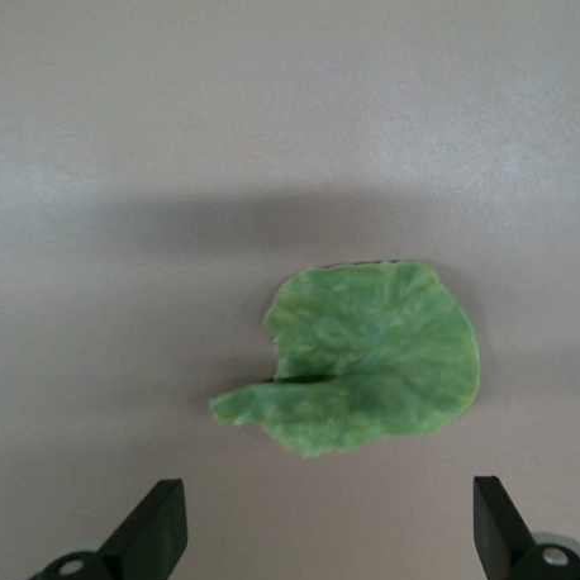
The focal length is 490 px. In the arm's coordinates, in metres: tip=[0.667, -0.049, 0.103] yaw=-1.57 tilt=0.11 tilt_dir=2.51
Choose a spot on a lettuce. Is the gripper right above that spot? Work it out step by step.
Lettuce: pixel (364, 357)
Where the gripper would land: (353, 374)
Offset right in the image ≈ 0.005 m
Offset up in the image ≈ 0.009 m
Image right, in the arm's axes = (cos(yaw), sin(yaw)) = (cos(-1.57), sin(-1.57)) = (0.001, -1.000)
Image up, in the arm's axes = (-sin(yaw), cos(yaw)) = (1.000, 0.001)
Move = offset right × image right + offset up × image up = 0.005 × (0.001, -1.000) + 0.009 × (1.000, 0.001) = (0.009, -0.005) m
Goal = tip + move = (0.667, -0.049) + (0.009, -0.005) = (0.676, -0.054) m
Length of the move = √(0.009² + (-0.005)²) = 0.010 m
Lined up (within 0.02 m)? 0.010 < 0.02, so yes
